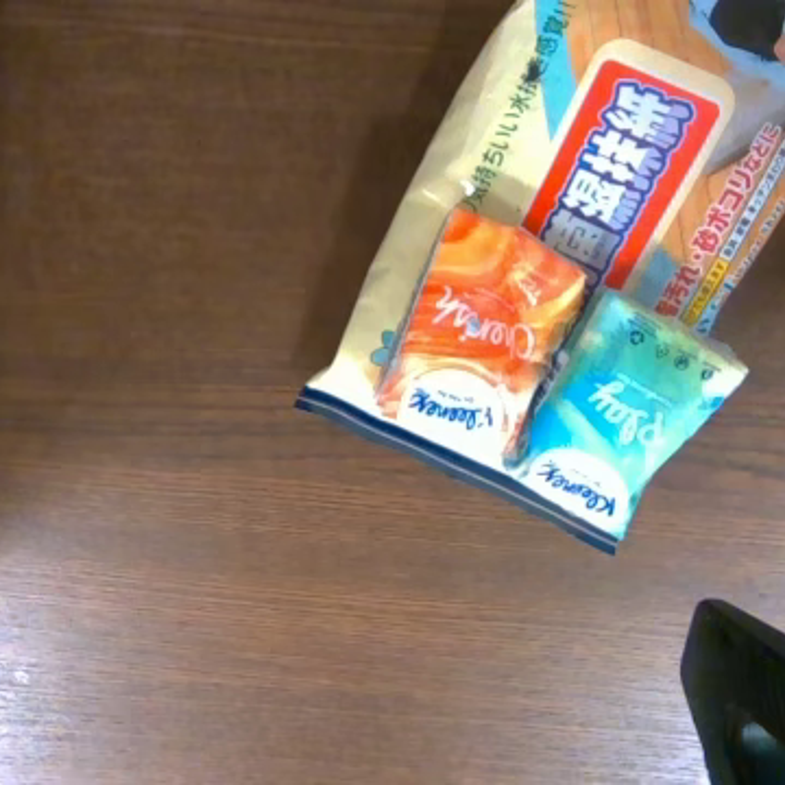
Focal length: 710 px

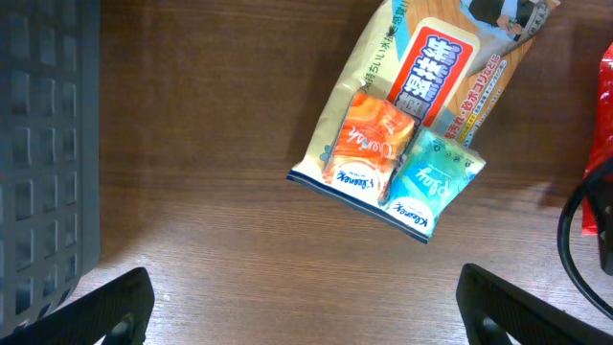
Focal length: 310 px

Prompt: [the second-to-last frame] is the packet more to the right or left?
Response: right

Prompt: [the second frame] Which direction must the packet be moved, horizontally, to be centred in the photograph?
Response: left

